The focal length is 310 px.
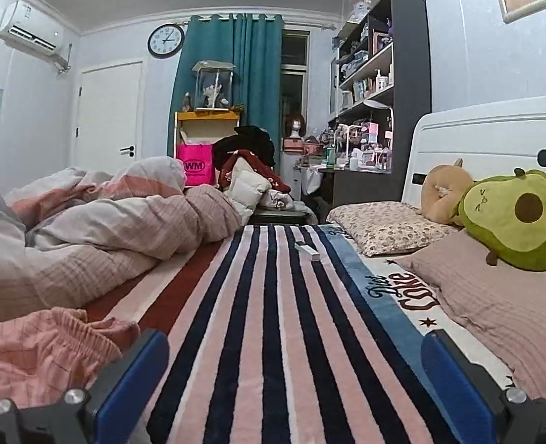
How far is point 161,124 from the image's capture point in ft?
9.648

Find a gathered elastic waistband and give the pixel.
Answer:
[1, 356]

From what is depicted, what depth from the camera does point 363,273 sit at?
83.3 cm

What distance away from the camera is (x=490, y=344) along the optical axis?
40.2 centimetres

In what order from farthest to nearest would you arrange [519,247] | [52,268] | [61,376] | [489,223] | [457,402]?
[489,223] > [519,247] > [52,268] > [61,376] > [457,402]

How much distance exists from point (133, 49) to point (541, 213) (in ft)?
11.981

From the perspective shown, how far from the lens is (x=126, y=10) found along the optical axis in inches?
95.98

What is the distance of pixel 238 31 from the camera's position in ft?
8.874

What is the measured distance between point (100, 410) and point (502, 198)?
0.902m

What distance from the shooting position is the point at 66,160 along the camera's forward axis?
2.810 m

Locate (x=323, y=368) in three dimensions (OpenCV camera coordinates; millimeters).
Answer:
(75, 222, 419)

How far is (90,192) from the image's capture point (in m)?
0.747

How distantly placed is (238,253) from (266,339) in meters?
0.524

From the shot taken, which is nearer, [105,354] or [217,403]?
[105,354]

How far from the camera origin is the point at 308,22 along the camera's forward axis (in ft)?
9.123

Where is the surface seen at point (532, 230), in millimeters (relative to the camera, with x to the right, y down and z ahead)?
(641, 9, 551)

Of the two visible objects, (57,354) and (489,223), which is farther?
(489,223)

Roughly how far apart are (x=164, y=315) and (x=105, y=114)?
314.2cm
